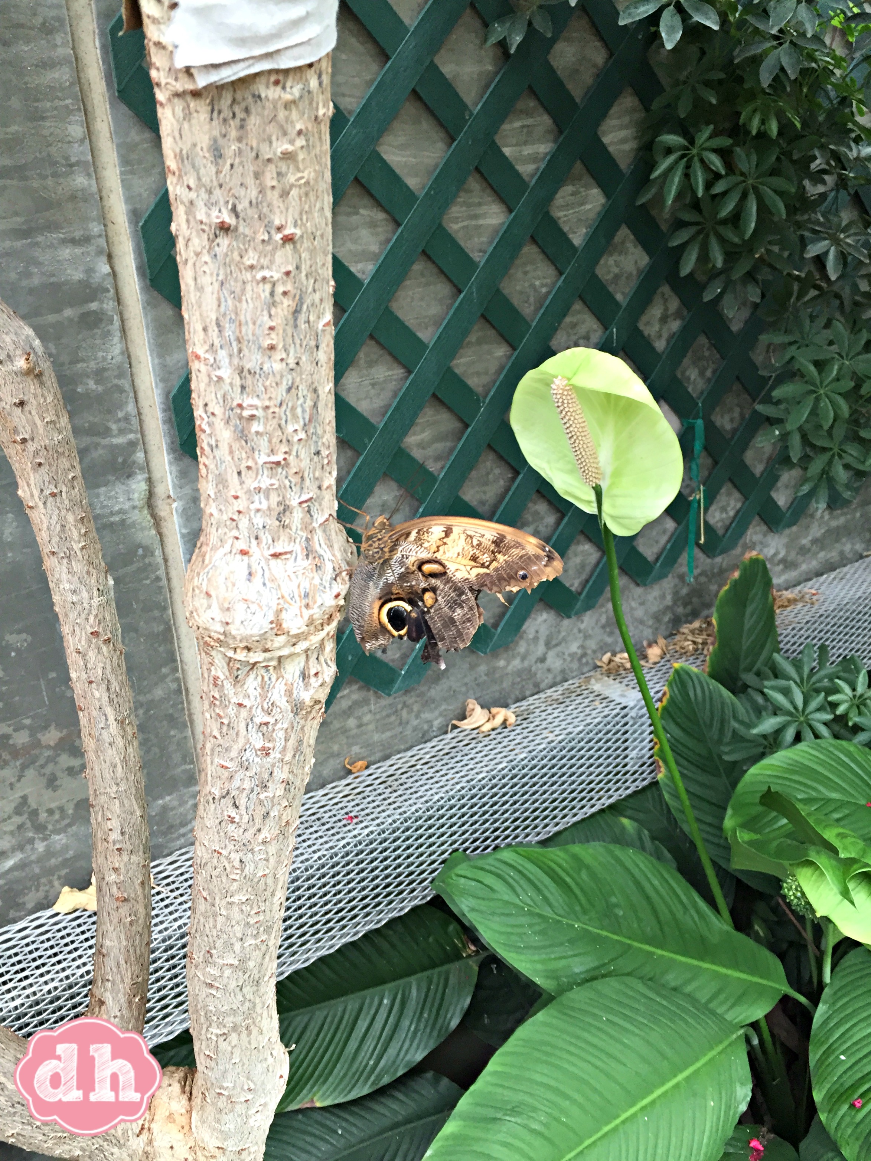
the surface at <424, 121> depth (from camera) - 80.7 cm
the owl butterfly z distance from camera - 59.7 cm
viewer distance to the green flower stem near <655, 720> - 67.6 cm
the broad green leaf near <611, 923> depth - 75.6 cm
